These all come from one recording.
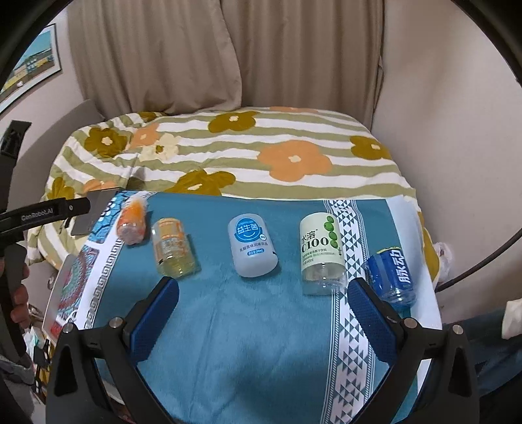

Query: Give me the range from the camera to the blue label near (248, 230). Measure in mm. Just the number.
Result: 272
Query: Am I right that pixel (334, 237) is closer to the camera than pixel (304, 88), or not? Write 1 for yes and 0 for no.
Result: 1
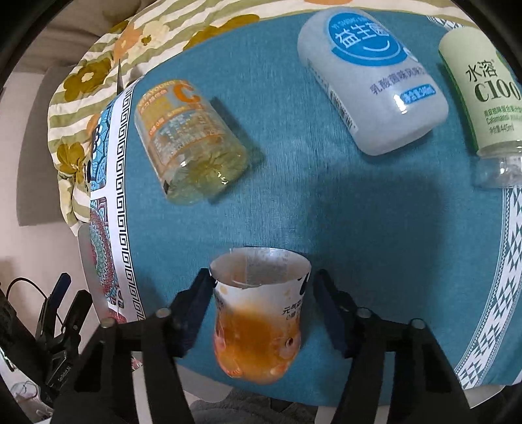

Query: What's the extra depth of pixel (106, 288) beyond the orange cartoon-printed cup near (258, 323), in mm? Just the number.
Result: 164
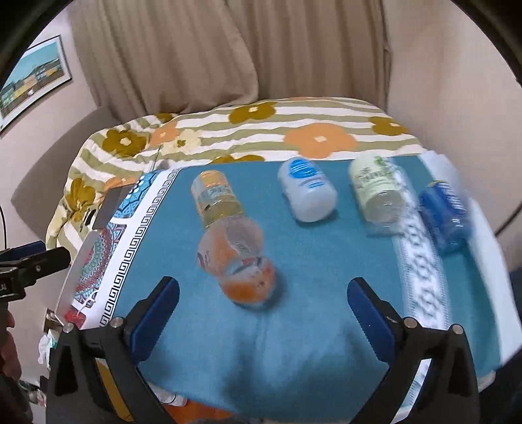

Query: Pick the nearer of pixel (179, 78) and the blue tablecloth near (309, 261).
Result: blue tablecloth near (309, 261)
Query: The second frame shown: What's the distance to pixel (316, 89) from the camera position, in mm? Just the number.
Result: 117
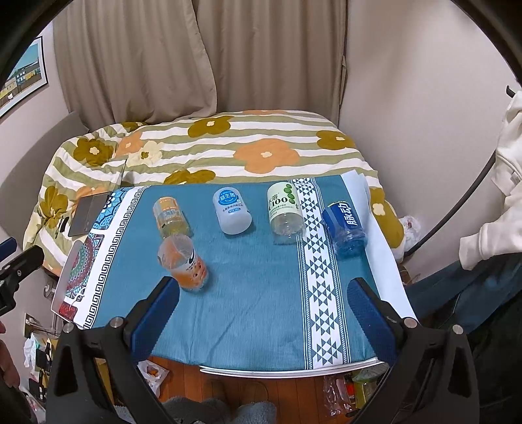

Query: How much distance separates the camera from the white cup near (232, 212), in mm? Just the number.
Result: 346
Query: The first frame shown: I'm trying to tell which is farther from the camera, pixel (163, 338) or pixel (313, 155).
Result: pixel (313, 155)
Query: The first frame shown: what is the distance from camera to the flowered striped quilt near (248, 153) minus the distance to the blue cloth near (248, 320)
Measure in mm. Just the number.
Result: 550
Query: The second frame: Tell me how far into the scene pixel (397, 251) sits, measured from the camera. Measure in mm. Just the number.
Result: 109
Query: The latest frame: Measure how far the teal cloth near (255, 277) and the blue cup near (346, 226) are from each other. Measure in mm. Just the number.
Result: 177
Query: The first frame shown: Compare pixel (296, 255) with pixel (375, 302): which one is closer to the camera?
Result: pixel (375, 302)
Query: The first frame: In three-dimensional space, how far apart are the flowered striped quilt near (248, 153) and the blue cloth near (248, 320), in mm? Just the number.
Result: 695
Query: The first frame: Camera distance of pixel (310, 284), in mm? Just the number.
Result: 270
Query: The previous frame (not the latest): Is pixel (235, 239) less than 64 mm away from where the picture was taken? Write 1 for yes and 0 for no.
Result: 0
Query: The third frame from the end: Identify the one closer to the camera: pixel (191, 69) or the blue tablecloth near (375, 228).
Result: blue tablecloth near (375, 228)
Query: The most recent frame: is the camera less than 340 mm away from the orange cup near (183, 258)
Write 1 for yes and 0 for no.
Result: 1
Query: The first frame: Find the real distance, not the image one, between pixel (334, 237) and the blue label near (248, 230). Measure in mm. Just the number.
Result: 117
